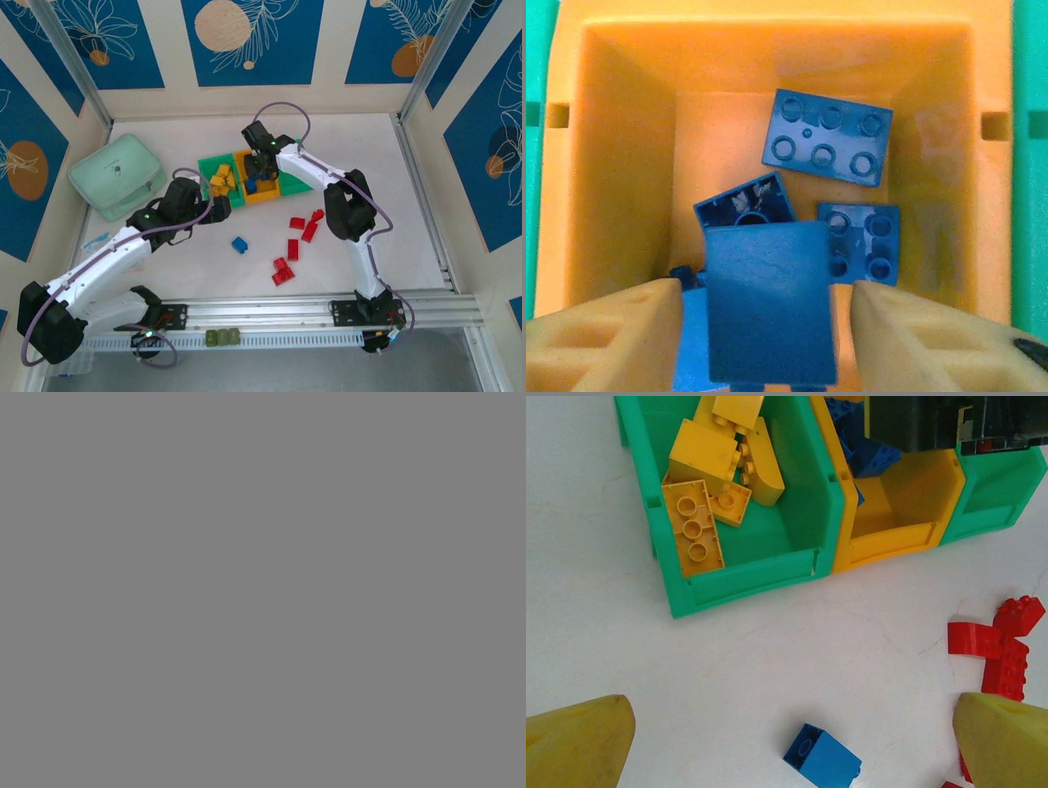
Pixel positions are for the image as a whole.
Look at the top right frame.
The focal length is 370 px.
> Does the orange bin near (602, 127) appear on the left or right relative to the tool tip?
I'm going with left.
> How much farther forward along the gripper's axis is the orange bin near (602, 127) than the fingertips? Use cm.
About 3.5 cm.
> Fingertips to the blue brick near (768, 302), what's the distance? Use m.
Something like 0.007 m.
